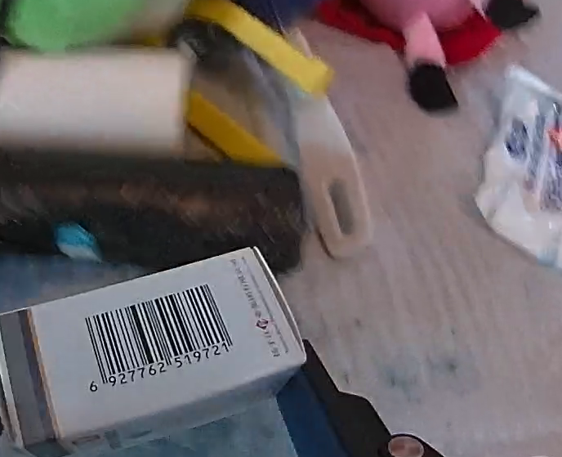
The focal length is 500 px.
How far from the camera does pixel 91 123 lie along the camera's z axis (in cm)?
14.2

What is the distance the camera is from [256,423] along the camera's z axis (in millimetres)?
128

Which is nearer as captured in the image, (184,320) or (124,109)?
(184,320)

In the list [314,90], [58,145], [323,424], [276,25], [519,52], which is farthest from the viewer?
[519,52]

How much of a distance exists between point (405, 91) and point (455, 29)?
0.184ft

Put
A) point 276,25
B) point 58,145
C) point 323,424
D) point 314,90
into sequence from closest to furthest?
point 323,424 < point 58,145 < point 314,90 < point 276,25

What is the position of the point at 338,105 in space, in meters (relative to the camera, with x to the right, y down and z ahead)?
(0.027, -0.054, 0.220)

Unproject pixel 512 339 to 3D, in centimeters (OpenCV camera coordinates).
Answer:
(8.3, 3.8, 16.0)

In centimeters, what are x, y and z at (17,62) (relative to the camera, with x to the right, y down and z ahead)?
(-8.2, -5.4, 13.9)

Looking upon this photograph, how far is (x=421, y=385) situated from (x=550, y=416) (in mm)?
52

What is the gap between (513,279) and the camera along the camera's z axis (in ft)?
0.58

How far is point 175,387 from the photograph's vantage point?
0.277 ft

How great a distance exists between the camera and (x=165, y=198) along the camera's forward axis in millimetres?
132

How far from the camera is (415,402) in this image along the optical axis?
0.14 metres

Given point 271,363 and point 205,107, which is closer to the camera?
point 271,363

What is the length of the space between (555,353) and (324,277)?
9.3 cm

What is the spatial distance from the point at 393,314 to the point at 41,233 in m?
0.11

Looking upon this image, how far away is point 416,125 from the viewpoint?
22.2 cm

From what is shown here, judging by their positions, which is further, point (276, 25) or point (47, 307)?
point (276, 25)

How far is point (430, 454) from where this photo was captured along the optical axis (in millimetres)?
78

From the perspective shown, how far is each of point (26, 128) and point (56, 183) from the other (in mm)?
27

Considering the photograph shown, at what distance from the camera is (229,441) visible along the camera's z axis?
0.12 m

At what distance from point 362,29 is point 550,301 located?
0.17 metres
